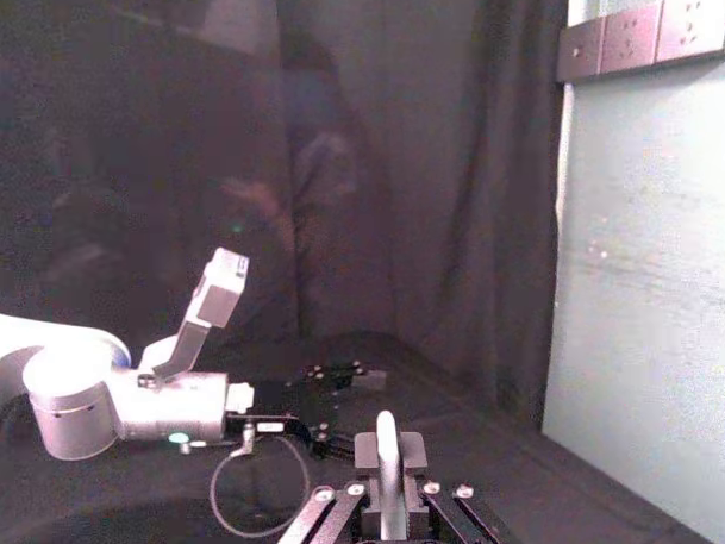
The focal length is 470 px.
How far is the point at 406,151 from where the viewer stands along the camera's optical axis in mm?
832

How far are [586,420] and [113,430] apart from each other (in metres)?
0.803

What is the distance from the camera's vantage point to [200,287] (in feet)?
1.072

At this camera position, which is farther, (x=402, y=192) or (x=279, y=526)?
(x=402, y=192)

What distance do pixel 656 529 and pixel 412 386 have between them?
34.5cm

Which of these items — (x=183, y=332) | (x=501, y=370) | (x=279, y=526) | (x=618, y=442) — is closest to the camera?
(x=183, y=332)

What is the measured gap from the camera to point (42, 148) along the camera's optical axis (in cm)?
66.7

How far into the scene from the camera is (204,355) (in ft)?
2.693

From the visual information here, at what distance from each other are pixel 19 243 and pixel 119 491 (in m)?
0.437

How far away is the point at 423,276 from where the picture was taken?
0.901 m

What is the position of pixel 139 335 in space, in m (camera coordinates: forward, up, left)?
(0.789, -0.107, 0.379)

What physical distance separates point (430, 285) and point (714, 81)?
0.523 m

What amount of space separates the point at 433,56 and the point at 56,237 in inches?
26.49

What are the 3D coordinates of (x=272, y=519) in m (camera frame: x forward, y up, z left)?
(0.433, -0.231, 0.084)

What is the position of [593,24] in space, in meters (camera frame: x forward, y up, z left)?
(0.740, 0.393, -0.366)

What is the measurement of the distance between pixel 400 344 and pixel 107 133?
59.5 centimetres

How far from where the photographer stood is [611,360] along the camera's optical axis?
81.5cm

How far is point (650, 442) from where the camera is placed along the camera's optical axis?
76.4 centimetres

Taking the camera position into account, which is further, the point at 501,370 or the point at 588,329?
the point at 501,370

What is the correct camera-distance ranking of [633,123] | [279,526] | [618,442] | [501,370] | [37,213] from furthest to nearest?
[501,370] → [618,442] → [633,123] → [37,213] → [279,526]

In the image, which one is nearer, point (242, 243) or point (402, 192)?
point (242, 243)

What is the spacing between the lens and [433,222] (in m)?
0.873

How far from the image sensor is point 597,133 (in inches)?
31.33
